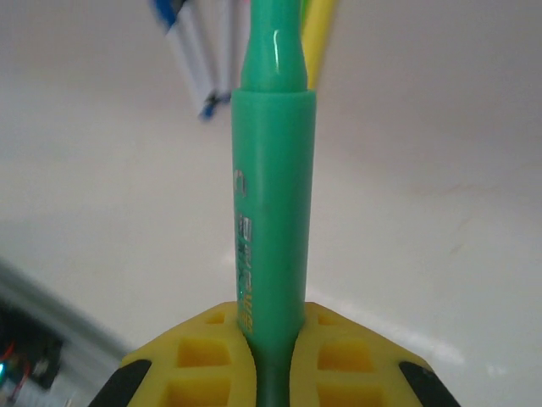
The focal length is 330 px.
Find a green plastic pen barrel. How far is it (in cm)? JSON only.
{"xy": [273, 106], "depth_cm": 5.5}
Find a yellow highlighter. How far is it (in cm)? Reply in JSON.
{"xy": [313, 54], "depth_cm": 20.2}
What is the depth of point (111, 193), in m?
0.30
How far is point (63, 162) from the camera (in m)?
0.32
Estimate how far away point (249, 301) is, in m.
0.07
